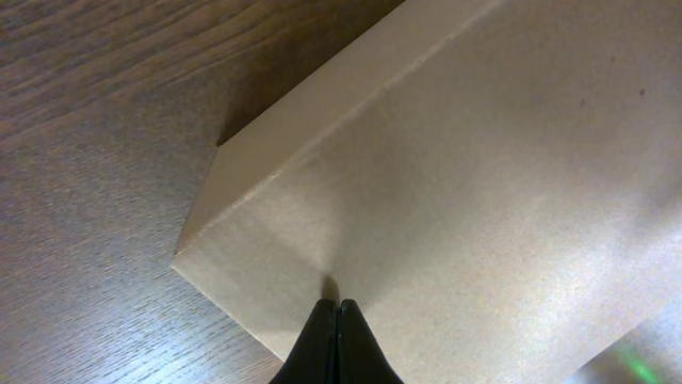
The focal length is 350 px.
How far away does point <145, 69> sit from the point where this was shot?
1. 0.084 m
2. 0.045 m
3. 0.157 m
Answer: 3
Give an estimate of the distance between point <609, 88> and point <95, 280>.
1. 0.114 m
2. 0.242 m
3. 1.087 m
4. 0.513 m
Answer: 2
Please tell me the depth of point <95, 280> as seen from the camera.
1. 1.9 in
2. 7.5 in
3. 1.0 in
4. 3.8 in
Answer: 2
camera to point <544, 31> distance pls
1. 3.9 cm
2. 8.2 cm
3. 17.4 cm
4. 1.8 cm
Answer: 2
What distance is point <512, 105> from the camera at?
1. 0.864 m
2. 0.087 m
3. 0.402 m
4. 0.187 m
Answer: 2
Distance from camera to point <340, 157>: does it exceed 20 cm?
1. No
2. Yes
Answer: 1
